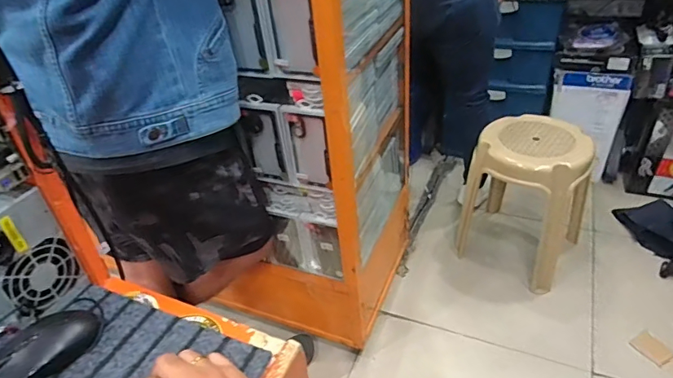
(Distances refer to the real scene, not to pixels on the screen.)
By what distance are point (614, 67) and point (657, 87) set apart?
153 millimetres

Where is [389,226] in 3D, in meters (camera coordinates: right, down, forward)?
(0.166, 0.120, 1.454)

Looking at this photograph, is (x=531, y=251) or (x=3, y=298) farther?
(x=531, y=251)

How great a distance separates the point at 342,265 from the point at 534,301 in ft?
2.347

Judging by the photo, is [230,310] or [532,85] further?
[532,85]

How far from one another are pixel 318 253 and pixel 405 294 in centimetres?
55.8

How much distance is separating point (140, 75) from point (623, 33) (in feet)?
5.576

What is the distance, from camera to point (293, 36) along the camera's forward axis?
30.79 inches

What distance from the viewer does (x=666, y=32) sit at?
153.2cm

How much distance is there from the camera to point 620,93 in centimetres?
166.3

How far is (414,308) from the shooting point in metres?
1.517

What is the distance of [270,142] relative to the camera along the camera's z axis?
955mm

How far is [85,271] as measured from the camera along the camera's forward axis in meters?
0.560

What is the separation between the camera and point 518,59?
1.784 metres

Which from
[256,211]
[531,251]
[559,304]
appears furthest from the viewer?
[531,251]

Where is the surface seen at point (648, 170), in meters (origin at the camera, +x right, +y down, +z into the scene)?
(1.216, -0.071, 1.788)

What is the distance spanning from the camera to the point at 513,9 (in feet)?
5.473

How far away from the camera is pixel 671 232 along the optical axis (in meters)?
1.552

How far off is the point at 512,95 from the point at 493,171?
637 millimetres

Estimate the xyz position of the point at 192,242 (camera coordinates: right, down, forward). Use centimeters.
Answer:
(-28.9, 10.7, 92.3)

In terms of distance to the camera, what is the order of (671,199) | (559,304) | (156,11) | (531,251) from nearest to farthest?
(156,11) < (559,304) < (531,251) < (671,199)

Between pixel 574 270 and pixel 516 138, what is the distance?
1.602ft

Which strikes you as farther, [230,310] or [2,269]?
[230,310]
